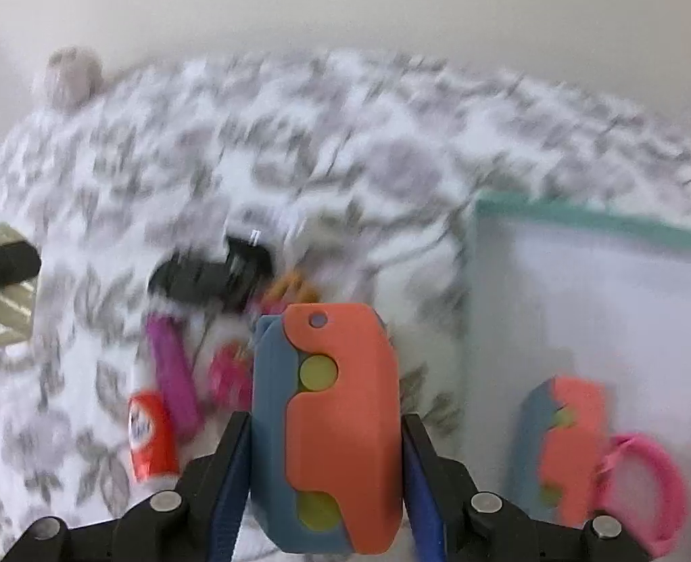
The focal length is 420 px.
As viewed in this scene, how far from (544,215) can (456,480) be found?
203 mm

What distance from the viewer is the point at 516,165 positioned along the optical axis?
0.293 metres

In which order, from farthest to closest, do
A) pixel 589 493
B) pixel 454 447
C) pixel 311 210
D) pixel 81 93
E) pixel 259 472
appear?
pixel 81 93 → pixel 311 210 → pixel 454 447 → pixel 589 493 → pixel 259 472

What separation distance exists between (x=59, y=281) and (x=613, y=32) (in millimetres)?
581

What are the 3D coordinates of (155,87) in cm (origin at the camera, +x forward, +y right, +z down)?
(47.4, -24.8, -26.5)

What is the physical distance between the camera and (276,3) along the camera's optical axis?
431 millimetres

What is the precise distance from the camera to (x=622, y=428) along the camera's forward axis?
17.5 centimetres

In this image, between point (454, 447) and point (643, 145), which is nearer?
point (454, 447)

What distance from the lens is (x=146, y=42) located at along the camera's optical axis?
1.748ft

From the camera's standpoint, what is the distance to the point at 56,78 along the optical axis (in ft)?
1.457

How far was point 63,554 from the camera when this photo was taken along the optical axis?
0.051 metres

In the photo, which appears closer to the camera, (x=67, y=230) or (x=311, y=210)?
(x=311, y=210)

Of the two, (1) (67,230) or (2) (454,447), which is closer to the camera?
(2) (454,447)

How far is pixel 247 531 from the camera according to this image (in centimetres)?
17.4

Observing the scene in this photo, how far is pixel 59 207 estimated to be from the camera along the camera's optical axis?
35.1 cm

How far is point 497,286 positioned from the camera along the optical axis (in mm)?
234

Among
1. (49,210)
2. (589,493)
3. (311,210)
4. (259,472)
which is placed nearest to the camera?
(259,472)

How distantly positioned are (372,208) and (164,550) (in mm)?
251

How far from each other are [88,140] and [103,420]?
0.376 metres

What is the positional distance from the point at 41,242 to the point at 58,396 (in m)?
0.183

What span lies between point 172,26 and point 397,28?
0.337 metres

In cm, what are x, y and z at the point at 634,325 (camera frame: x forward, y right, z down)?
(20.7, 17.5, 2.3)

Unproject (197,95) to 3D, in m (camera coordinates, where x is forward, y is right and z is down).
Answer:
(0.431, -0.168, -0.219)
